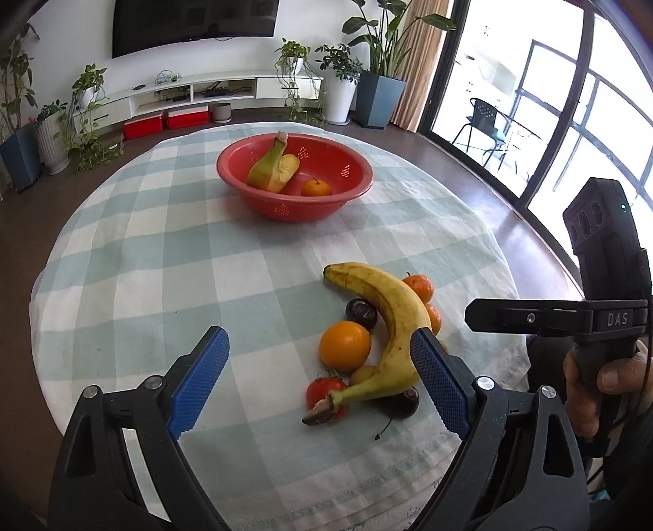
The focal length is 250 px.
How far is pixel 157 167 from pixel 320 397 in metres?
0.42

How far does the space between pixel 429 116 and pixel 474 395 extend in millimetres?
2900

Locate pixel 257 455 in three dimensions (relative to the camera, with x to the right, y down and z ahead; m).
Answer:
(-0.041, 0.132, 0.130)

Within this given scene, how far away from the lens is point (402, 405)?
0.15 meters

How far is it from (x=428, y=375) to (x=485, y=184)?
239.8 cm

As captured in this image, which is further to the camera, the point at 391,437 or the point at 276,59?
the point at 276,59

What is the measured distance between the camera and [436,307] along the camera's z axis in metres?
0.24

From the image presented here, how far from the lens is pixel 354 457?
135 millimetres

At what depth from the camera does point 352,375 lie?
0.17 metres

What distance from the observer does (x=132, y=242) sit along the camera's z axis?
0.750 feet

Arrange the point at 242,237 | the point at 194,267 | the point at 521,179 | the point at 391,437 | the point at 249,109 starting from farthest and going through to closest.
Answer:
the point at 521,179 → the point at 249,109 → the point at 242,237 → the point at 194,267 → the point at 391,437

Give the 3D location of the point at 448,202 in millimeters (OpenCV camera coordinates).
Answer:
(237, -106, 406)

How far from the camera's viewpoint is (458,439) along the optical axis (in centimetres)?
14.3

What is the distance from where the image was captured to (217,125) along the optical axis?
166.2cm

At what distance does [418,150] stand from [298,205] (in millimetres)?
2126

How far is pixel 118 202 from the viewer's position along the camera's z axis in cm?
26.6

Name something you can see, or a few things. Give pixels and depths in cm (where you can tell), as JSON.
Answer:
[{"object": "bench", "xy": [143, 253], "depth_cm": 22.3}, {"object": "red bowl", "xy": [298, 177]}]

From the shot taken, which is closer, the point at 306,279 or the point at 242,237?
the point at 306,279
